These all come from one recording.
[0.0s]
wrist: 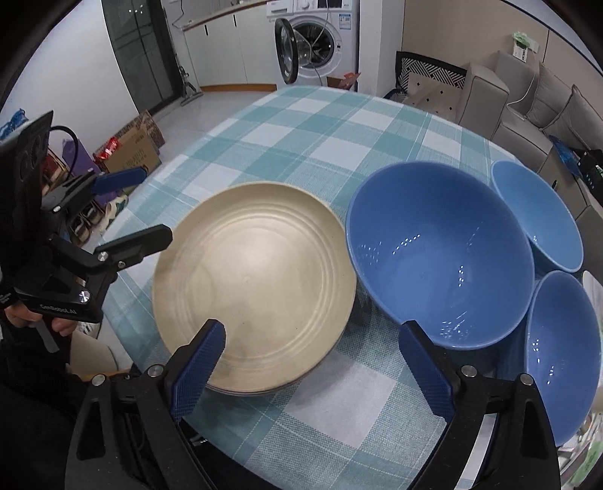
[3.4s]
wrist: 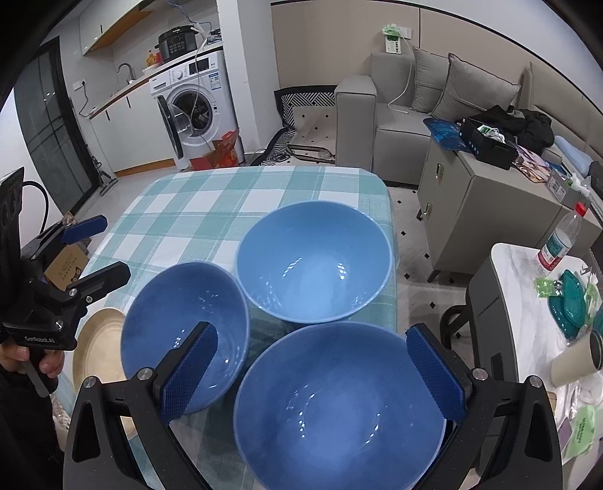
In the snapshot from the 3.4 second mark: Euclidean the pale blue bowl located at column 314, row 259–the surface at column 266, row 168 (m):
0.333
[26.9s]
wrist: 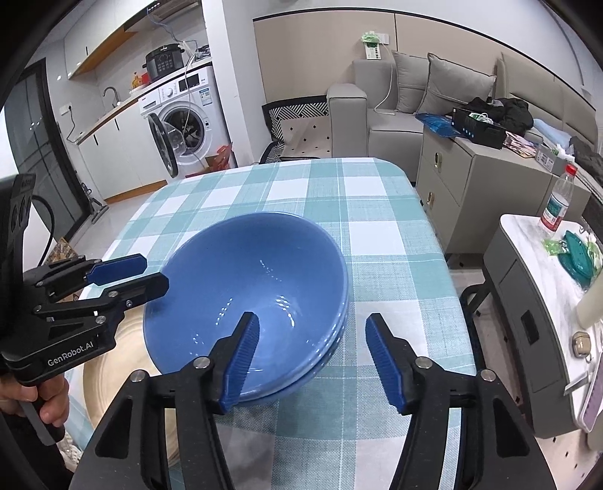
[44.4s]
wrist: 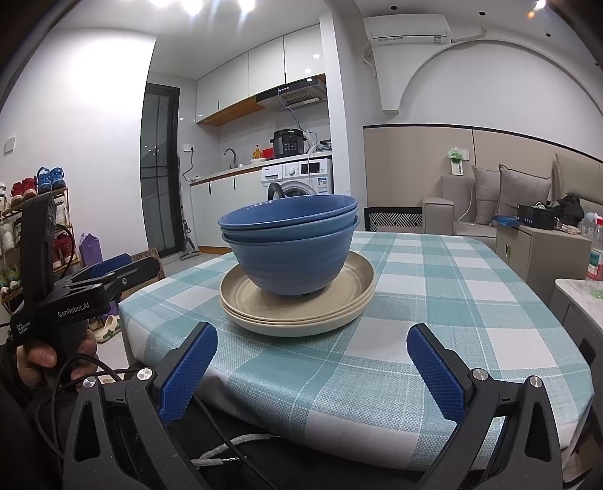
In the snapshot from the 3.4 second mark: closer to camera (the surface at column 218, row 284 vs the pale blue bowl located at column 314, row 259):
surface at column 218, row 284
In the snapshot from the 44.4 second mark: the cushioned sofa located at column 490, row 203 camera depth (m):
1.284
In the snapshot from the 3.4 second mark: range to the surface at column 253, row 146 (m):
1.375
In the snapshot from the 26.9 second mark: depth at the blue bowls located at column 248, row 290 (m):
0.222
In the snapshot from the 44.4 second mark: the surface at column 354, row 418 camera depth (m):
0.122
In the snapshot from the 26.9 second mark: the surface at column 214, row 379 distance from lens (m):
0.068
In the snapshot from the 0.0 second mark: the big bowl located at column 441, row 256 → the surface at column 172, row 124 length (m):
2.188
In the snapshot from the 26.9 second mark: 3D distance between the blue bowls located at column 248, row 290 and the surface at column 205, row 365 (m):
0.152
